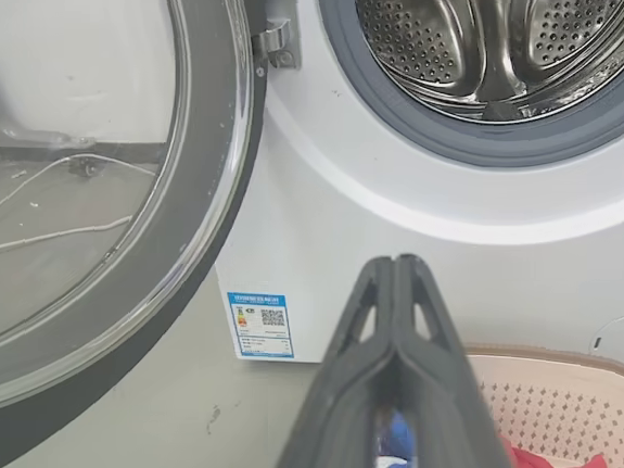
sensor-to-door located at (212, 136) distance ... 352 mm.
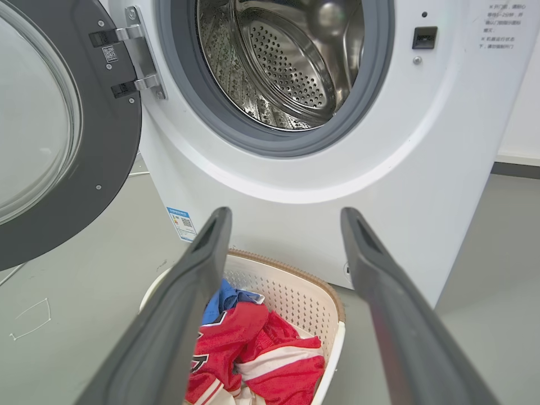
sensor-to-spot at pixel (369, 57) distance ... 316 mm.
